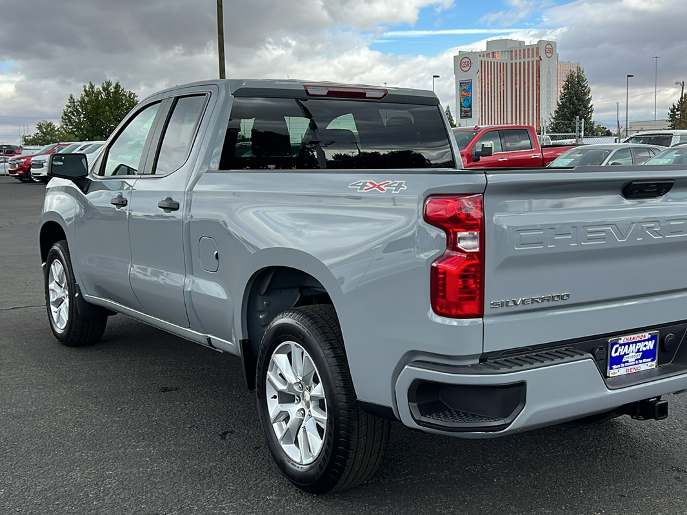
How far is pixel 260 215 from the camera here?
153 inches

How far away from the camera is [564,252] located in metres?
3.07

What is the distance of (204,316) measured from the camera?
14.5 feet

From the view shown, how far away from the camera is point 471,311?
290 centimetres

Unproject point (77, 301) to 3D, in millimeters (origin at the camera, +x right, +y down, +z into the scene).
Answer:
(-1980, 333, 6197)

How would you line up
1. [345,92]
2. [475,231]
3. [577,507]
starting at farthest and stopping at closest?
[345,92], [577,507], [475,231]

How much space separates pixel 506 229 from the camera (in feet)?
9.60

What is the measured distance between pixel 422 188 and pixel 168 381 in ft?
10.2

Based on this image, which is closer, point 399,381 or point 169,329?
point 399,381

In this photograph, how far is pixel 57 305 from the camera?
659 cm

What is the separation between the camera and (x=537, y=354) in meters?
3.05

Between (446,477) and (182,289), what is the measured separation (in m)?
1.81

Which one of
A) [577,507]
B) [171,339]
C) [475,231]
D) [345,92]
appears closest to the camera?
[475,231]

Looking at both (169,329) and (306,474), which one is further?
(169,329)

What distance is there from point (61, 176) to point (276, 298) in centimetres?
246

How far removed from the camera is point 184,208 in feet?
14.9

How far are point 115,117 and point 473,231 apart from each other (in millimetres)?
72004

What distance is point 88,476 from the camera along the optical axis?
3918 mm

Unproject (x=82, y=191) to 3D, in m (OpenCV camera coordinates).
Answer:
(-1.86, -0.47, 5.93)

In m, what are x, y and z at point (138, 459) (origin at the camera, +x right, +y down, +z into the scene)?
(-1.02, 1.01, 4.11)

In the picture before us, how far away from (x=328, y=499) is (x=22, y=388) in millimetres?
2705

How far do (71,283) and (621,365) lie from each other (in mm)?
4311

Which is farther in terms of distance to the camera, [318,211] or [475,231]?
[318,211]
